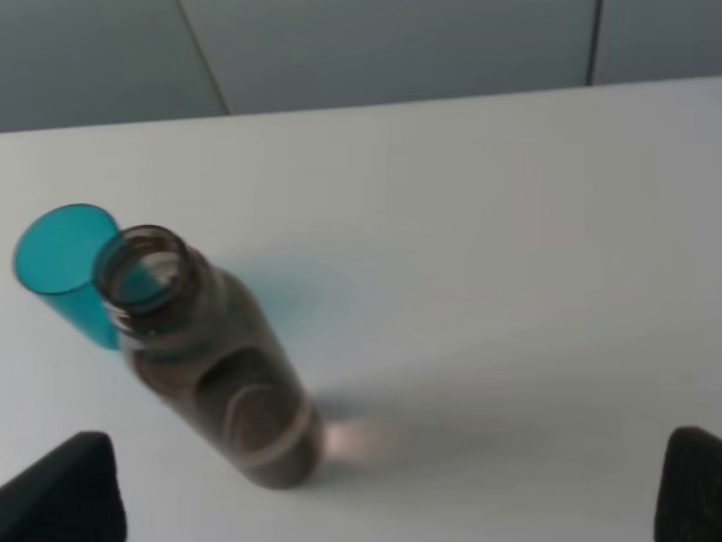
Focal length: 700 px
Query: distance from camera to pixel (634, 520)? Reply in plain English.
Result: Estimated at 410mm.
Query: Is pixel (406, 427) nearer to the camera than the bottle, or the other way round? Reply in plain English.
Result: The bottle is the nearer one.
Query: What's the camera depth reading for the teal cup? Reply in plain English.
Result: Its depth is about 492mm.
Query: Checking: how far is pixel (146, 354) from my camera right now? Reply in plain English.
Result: Looks like 298mm.
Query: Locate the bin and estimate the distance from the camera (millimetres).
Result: I can't see the bin here.
